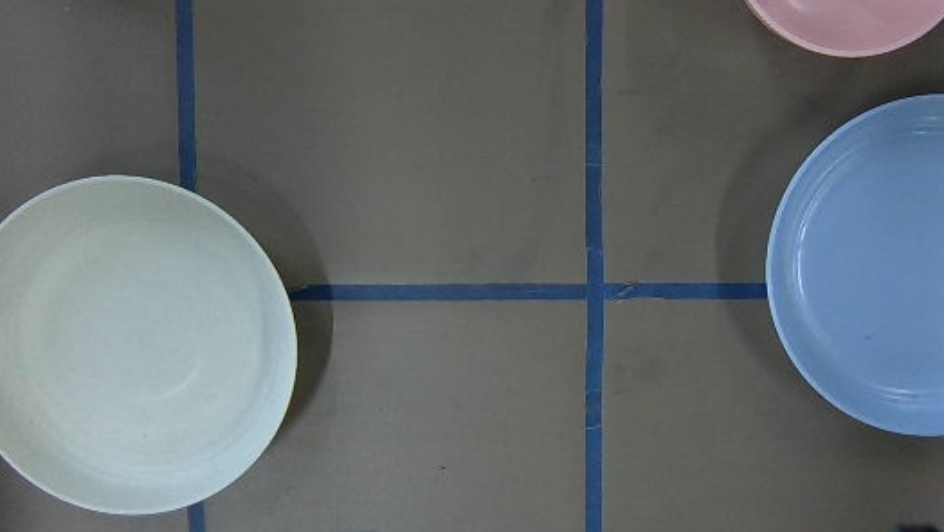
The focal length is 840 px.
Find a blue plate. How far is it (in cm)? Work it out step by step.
Location: (937, 264)
Opposite edges: (936, 94), (936, 435)
Apparent size = 435 - 94 = 341 px
Physical size ≈ 20.3 cm
Distance = focal length · physical size / apparent size = 840 · 20.3 / 341 = 50.0 cm
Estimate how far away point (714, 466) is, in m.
0.522
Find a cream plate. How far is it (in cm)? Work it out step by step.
Location: (137, 341)
Opposite edges: (143, 177), (143, 514)
Apparent size = 514 - 177 = 337 px
Physical size ≈ 20.0 cm
Distance = focal length · physical size / apparent size = 840 · 20.0 / 337 = 49.9 cm
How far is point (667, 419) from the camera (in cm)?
52.0
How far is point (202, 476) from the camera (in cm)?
50.3
